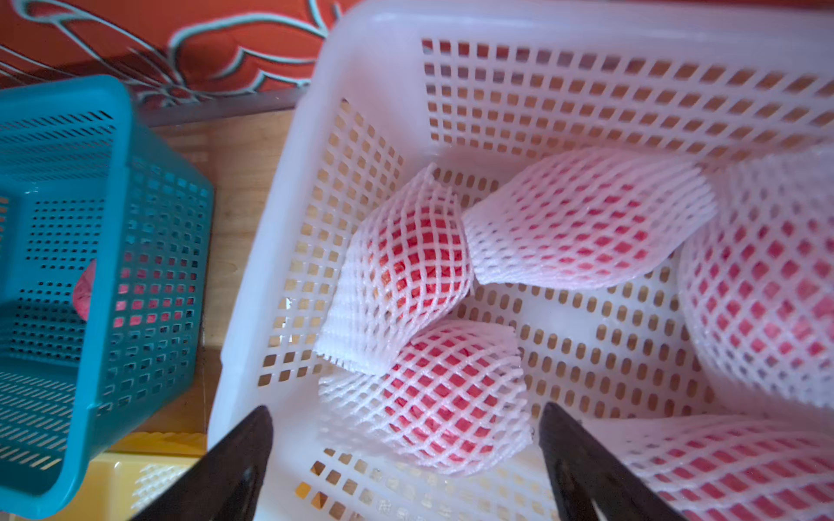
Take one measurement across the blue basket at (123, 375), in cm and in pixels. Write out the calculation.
Physical size ≈ 23.7 cm
Edges: (106, 77), (106, 446)
Size in the image = 446 - 77 = 369 px
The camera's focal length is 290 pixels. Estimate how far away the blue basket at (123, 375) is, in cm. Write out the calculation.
Distance = focal length · physical size / size in the image = 290 · 23.7 / 369 = 18.6 cm
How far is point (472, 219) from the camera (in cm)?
17.7
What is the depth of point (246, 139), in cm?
30.2
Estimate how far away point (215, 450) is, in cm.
7.5
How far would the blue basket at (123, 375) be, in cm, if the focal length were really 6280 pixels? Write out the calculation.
Distance = focal length · physical size / size in the image = 6280 · 23.7 / 369 = 403.3 cm
